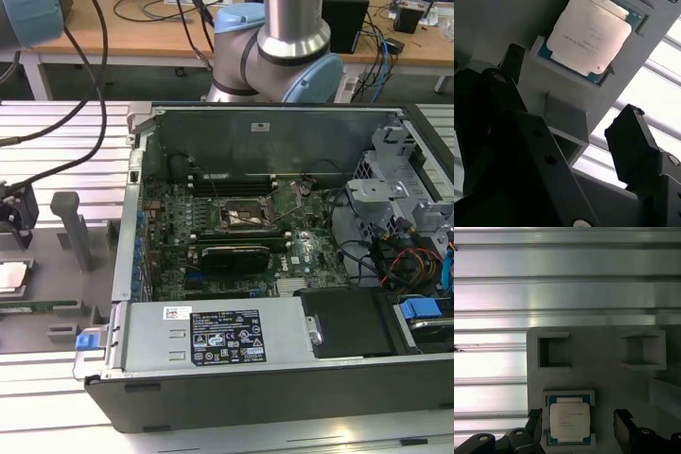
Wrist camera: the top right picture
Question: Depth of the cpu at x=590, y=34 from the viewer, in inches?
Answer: It's roughly 7.2 in from the lens.

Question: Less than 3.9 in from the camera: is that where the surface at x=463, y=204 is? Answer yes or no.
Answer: yes

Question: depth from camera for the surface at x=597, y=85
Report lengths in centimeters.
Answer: Looks like 20.5 cm.

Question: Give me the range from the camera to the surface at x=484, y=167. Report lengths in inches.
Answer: Somewhere near 3.7 in.

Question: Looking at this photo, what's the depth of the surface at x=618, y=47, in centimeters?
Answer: It's 18.7 cm away.

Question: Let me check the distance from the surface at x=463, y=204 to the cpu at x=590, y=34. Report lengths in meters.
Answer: Just about 0.140 m.

